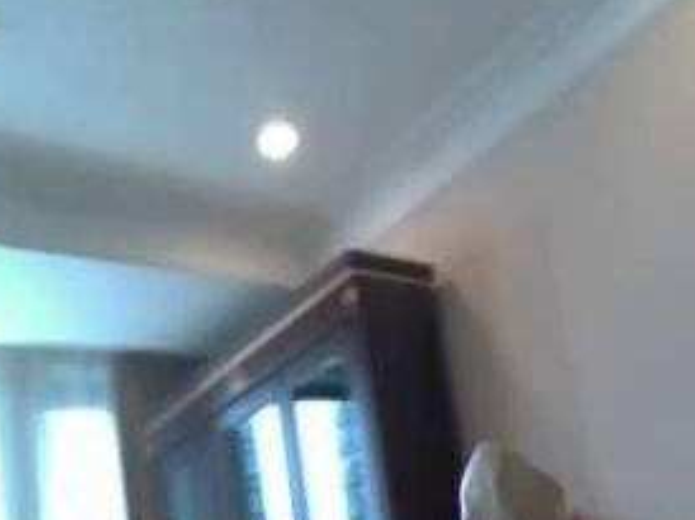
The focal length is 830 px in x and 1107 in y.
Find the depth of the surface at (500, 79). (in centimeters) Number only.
300.5
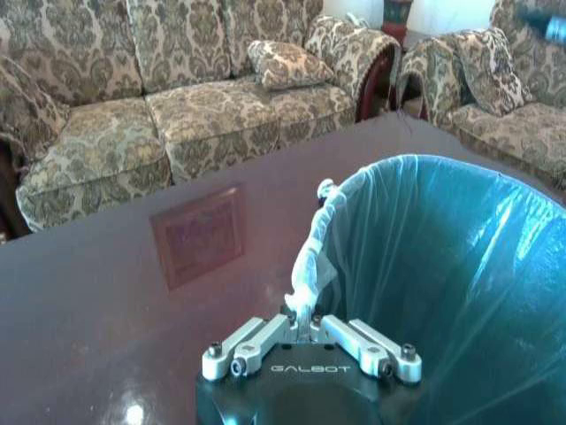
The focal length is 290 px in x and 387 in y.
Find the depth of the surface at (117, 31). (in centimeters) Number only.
150.3
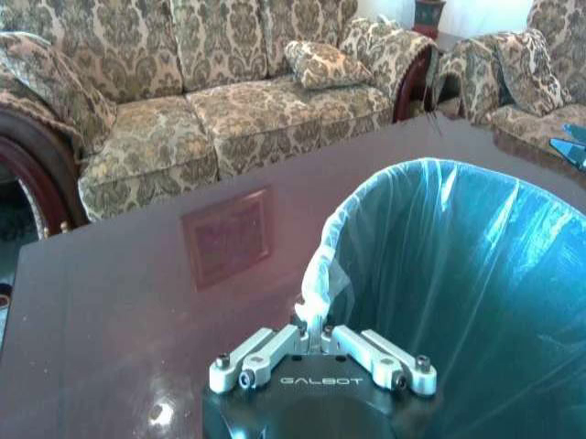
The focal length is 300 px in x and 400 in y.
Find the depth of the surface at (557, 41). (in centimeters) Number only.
188.4
